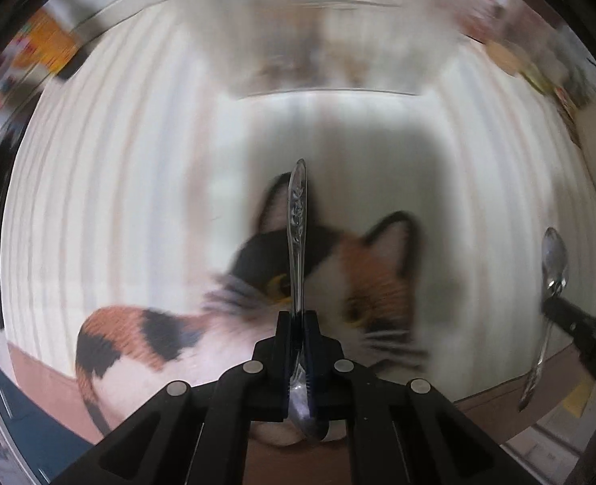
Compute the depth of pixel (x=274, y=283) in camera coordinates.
About 12.9 centimeters from the camera.
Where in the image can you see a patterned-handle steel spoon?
(x=297, y=222)
